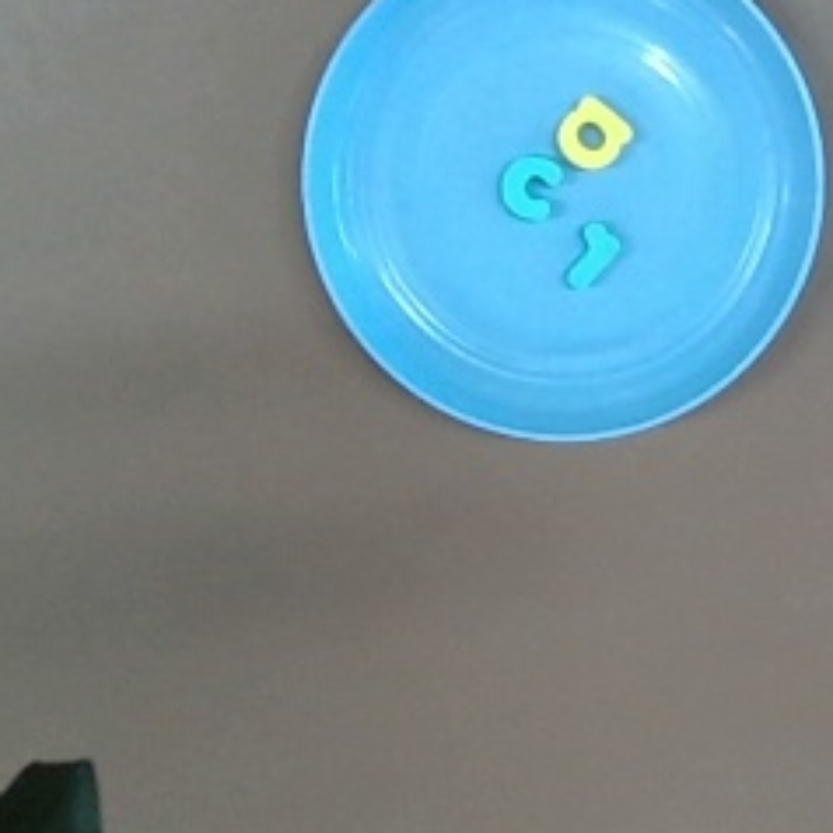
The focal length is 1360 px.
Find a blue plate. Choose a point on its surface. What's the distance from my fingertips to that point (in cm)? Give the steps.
Where the fingertips would meet: pixel (510, 787), depth ≈ 16.4 cm
Blue plate: pixel (565, 155), depth ≈ 52.7 cm
Ahead = object depth - fingertip depth = 52.7 - 16.4 = 36.3 cm
Right of the fingertips ≈ -0.1 cm
Down from the fingertips ≈ -10.8 cm
Total distance = √(ahead² + right² + down²) = √(36.3² + (-0.1)² + (-10.8)²) = 37.9 cm
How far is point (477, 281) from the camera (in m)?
0.539
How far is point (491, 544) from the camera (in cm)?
56.3
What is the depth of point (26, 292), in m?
0.550
